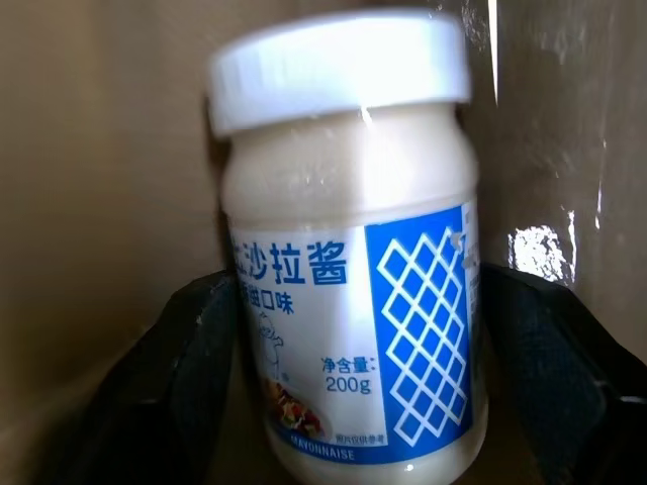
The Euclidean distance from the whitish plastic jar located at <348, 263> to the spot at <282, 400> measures 34 mm.
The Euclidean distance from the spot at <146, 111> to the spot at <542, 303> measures 91 mm.
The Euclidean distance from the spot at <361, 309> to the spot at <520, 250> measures 57 mm.
